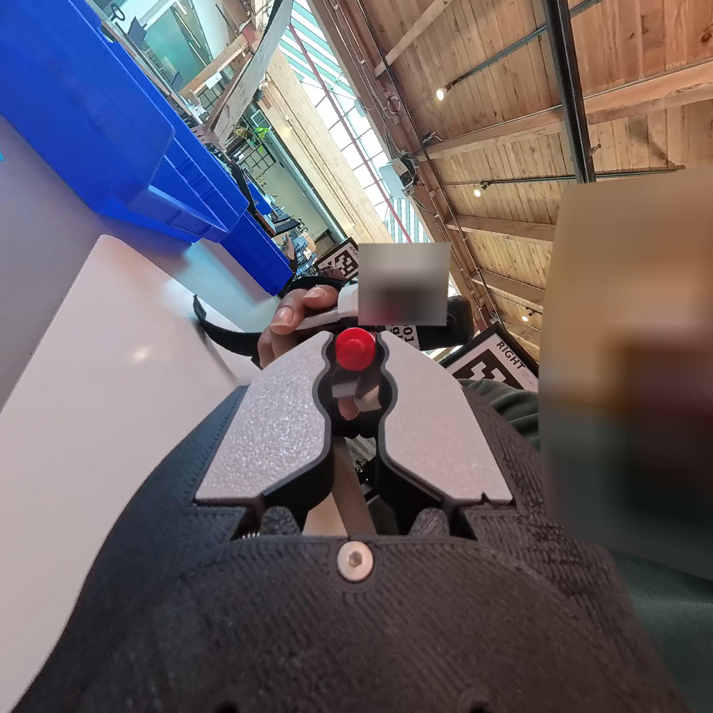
How far does the camera sit from the spot at (x=662, y=48)? Answer in m. Return JSON.
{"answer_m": 1.92}
Check which of the spot at (x=547, y=103) and the spot at (x=453, y=53) is farther from the camera. Return JSON.
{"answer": "spot at (x=453, y=53)"}
Please report the distance between the lens and the spot at (x=695, y=94). Answer in m. Return JSON.
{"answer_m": 1.73}
